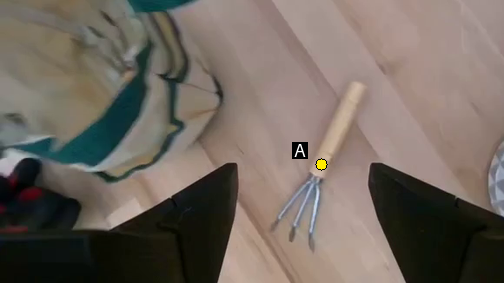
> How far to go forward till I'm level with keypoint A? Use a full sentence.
Depth-wise, along the approach, keypoint A lies in front of the fingers by 0.130 metres.
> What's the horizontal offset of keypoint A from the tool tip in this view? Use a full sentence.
The left-right offset of keypoint A with respect to the end effector is 0.027 metres right.
